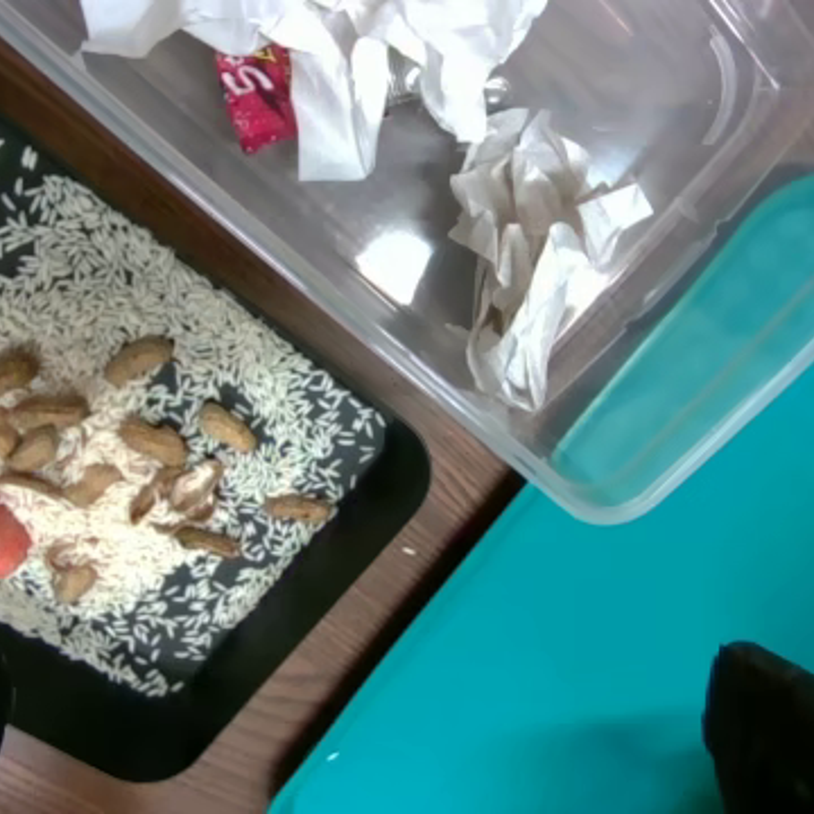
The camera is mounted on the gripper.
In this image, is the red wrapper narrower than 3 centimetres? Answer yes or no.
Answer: Yes.
